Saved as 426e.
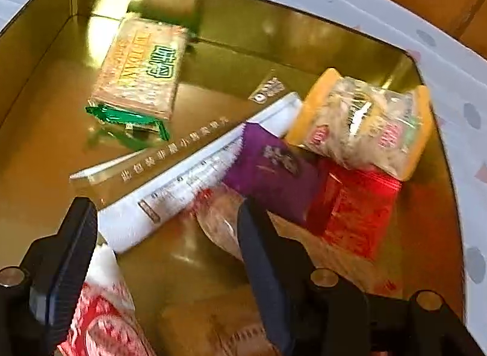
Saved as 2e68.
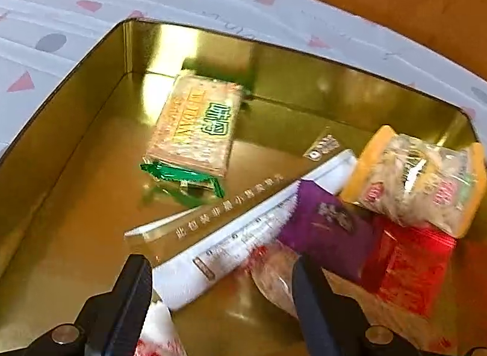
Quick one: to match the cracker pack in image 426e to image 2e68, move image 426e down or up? Down.
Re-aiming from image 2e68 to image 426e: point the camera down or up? Down.
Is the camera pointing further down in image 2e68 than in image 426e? No.
